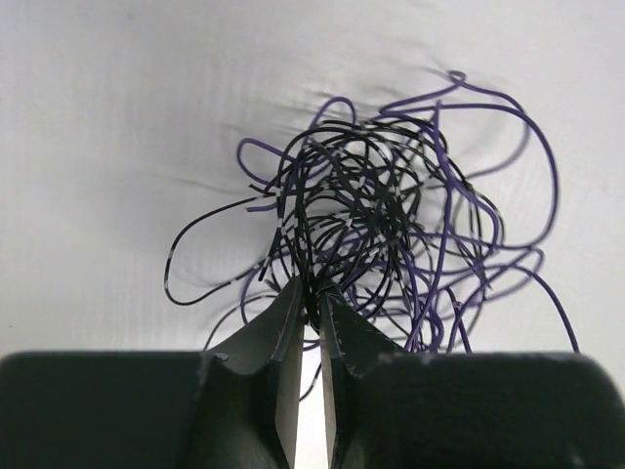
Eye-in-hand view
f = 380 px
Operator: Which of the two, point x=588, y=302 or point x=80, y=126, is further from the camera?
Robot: point x=588, y=302
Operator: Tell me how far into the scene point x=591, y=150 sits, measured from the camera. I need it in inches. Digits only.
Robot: 7.3
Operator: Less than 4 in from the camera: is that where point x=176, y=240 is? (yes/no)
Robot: No.
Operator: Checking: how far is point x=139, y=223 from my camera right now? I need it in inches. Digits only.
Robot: 6.7
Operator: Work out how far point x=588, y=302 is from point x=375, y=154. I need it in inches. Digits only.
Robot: 6.4
